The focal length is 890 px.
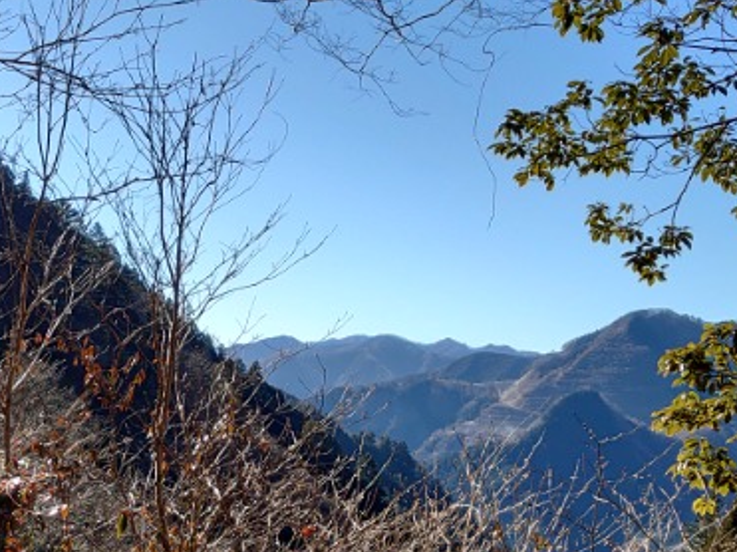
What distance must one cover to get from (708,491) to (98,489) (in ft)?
16.0

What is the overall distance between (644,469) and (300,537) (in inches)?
94.5

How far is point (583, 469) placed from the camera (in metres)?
6.78

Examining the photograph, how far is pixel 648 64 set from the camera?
4380 millimetres

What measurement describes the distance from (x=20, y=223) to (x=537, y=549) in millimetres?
3822

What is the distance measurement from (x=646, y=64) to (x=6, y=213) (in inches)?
115

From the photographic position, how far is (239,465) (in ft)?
14.7

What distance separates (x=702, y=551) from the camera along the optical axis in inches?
270

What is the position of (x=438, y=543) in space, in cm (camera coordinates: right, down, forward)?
(46, 178, 595)

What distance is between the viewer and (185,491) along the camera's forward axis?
3.92 meters

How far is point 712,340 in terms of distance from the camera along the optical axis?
4.60m

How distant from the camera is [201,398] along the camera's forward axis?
467 cm

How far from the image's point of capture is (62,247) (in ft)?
18.0

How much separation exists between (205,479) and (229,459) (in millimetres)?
1701

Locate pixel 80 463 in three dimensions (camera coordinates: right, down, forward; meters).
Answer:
(-1.50, 0.98, 4.45)

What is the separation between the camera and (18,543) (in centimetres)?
401

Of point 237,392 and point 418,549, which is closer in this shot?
point 237,392

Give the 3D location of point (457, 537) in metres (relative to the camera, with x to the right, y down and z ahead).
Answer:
(0.53, 1.58, 5.41)

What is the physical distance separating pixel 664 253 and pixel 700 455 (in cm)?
108

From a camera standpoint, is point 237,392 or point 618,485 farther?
point 618,485
